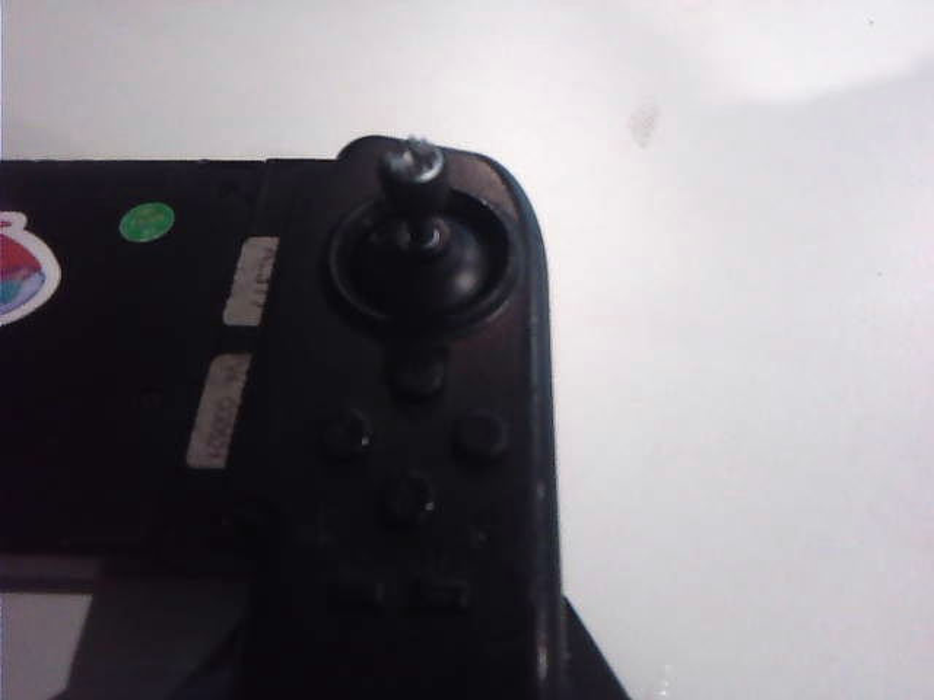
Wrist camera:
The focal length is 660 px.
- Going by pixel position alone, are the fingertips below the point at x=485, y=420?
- Yes.
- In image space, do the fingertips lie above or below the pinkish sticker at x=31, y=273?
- The fingertips appear below the pinkish sticker at x=31, y=273 in the photo.
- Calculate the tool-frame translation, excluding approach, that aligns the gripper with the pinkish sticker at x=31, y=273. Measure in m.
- The gripper should go 0.071m left and 0.031m up.
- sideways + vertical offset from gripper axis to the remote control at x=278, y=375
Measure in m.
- Shift 0.020m left and 0.029m up.
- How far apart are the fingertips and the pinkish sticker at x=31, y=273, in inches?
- I estimate 3.5in.
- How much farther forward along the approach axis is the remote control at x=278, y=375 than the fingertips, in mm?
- Roughly 16mm.
